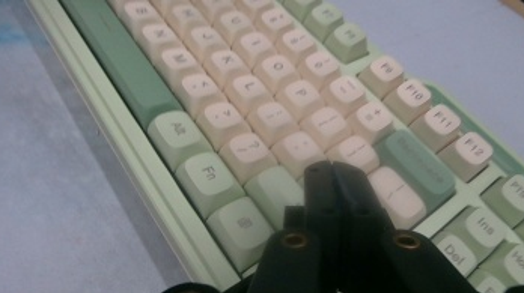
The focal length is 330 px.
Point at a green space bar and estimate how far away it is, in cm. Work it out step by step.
Pixel: (146, 95)
Edge pixels: (103, 67), (136, 45)
Apparent span = sqrt((136 - 103)**2 + (67 - 45)**2) = 40 px
Real span ~ 1.7 cm
Distance = focal length * real span / apparent span = 330 * 1.7 / 40 = 14.0 cm
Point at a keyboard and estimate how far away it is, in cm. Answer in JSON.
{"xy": [240, 89], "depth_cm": 14.3}
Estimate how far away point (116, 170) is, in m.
0.142
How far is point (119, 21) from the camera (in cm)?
15.3
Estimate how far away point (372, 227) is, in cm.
7.8
